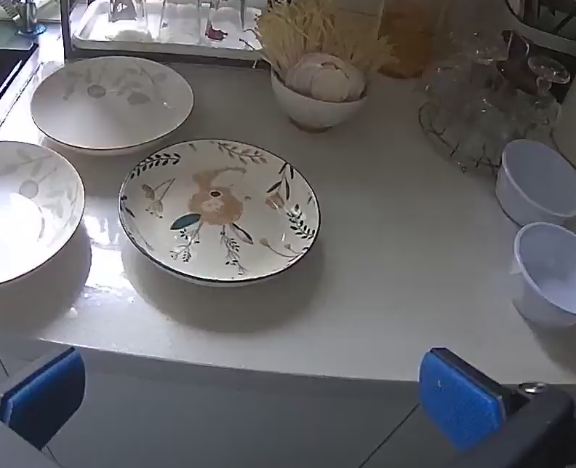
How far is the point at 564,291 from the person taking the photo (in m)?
0.53

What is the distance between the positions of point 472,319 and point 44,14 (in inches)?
28.40

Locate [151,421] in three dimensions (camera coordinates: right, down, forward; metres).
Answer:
(-0.139, 0.194, 0.531)

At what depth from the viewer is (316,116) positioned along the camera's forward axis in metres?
0.59

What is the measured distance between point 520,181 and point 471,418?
1.862 ft

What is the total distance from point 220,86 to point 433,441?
1.654ft

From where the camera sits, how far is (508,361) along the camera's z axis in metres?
0.46

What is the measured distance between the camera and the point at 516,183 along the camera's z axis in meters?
0.56

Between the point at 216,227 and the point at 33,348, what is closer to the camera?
the point at 33,348

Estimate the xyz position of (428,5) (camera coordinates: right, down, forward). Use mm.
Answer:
(199, -316, 698)

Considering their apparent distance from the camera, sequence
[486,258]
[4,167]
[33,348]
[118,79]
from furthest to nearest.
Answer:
[118,79] → [486,258] → [4,167] → [33,348]

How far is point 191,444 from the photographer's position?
0.58m

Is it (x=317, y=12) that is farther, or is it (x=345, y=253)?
(x=317, y=12)

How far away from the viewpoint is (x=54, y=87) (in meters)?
0.58

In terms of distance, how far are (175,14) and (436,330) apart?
0.53 m

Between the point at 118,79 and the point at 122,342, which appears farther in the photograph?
the point at 118,79

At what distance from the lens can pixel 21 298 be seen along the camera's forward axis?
1.360ft

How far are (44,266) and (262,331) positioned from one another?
0.644ft

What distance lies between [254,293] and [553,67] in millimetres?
479

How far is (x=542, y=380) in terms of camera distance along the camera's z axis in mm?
456

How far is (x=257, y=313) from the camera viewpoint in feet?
1.49

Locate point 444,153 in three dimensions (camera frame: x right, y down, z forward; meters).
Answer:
(0.195, -0.099, 0.660)

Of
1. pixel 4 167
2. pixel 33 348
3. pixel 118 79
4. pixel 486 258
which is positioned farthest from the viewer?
pixel 118 79
